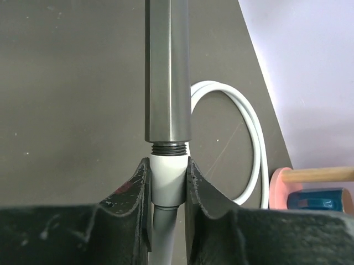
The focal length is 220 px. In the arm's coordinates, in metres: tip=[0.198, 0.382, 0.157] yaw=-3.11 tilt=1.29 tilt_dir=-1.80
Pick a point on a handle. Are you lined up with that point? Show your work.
Handle: at (167, 72)
Spot straight below the gripper: (91, 180)
Error right in the picture ≈ -0.033 m, after correcting for the viewing angle (in raw pixels, the point is right of the landing spot)
Error up in the picture ≈ 0.041 m
Picture right, in the arm's axes = (cos(yaw), sin(yaw)) = (cos(-3.11), sin(-3.11)) = (-1.000, -0.032)
Picture up, in the arm's axes = (-sin(yaw), cos(yaw)) = (0.032, -1.000)
Move = error right × picture right + error up × picture up = -0.033 × (-1.000, -0.032) + 0.041 × (0.032, -1.000) = (0.034, -0.040) m
New position = tip + move = (0.198, 0.382) + (0.034, -0.040) = (0.232, 0.342) m
Distance to move = √(0.034² + (-0.040)²) = 0.052 m
Lined up (within 0.02 m)? 0.052 ≥ 0.02, so no
